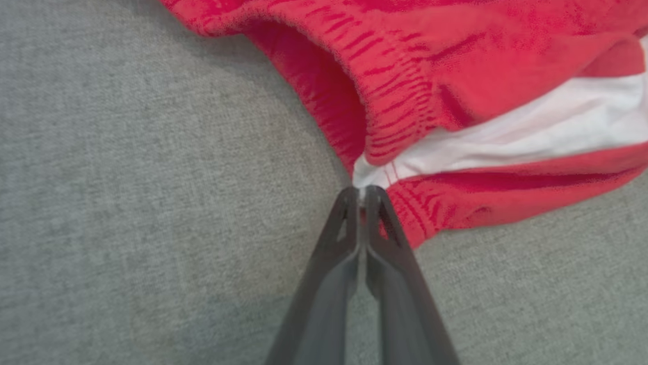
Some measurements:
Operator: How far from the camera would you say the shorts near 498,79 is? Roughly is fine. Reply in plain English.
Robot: Along the camera's viewing axis, the shorts near 498,79 is 0.10 m out.
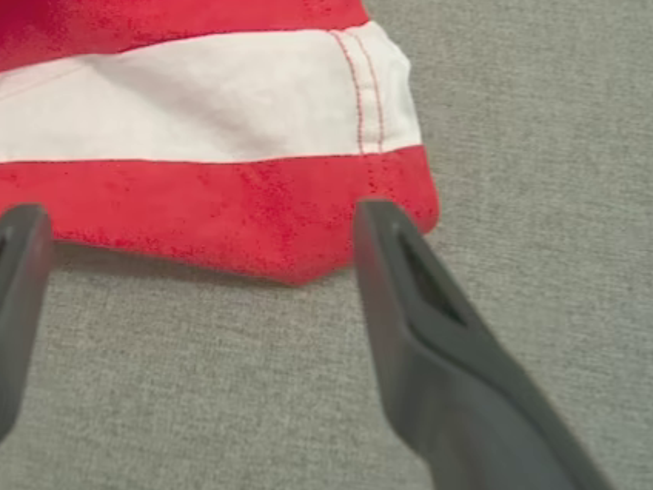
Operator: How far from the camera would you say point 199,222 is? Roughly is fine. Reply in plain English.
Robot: Along the camera's viewing axis, point 199,222 is 0.21 m out.
